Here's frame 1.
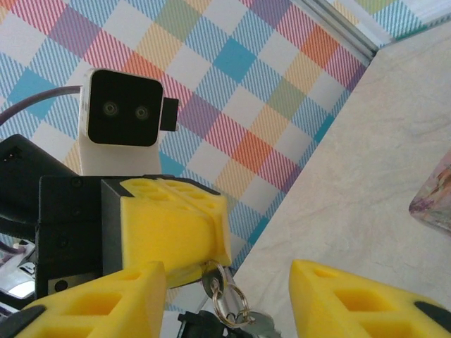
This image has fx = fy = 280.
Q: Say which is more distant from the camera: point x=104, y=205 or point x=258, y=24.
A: My answer is point x=258, y=24.
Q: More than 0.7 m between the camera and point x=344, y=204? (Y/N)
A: N
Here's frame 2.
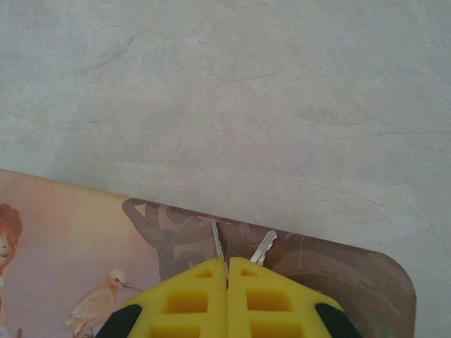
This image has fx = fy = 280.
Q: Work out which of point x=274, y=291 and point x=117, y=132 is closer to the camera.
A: Going with point x=274, y=291.
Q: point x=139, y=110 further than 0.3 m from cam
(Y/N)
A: N
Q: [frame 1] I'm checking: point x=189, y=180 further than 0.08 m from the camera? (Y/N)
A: Y
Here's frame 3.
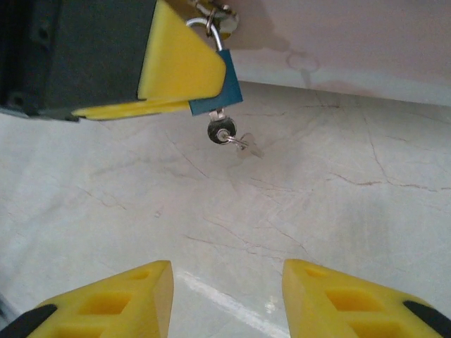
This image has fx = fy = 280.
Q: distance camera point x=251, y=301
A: 0.188 m.
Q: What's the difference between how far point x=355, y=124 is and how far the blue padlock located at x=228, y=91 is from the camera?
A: Point x=355, y=124 is farther by 0.054 m.
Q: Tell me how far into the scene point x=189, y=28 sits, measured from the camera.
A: That's 0.104 m.
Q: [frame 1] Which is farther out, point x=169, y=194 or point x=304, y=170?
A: The more distant is point x=304, y=170.
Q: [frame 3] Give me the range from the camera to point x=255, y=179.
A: Roughly 0.201 m from the viewpoint.
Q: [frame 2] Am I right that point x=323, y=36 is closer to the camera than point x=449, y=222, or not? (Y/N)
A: N
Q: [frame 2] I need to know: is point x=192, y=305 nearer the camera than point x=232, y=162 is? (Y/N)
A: Y
